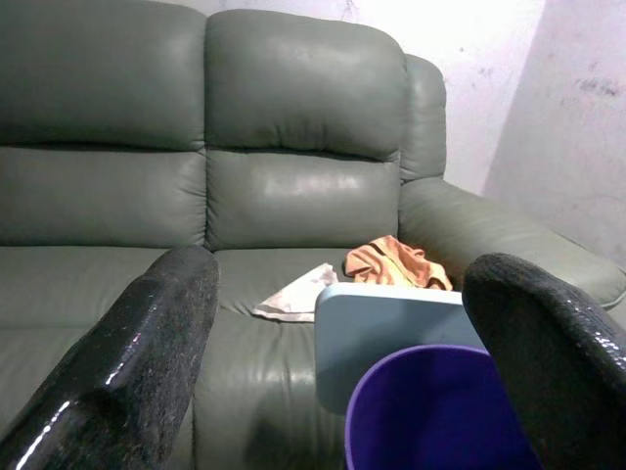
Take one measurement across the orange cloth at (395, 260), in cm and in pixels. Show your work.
Real size: about 21.1 cm
Edges: (347, 256), (441, 265)
Size in the image = sqrt((441 - 347)^2 + (265 - 256)^2) = 94 px
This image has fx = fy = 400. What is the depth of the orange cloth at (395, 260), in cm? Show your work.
Depth = focal length * real size / size in the image = 400 * 21.1 / 94 = 89.8 cm
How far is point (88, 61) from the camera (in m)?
0.879
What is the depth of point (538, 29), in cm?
131.7
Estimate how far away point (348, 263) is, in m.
0.911
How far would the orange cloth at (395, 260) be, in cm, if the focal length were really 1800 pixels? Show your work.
Depth = focal length * real size / size in the image = 1800 * 21.1 / 94 = 404.0 cm
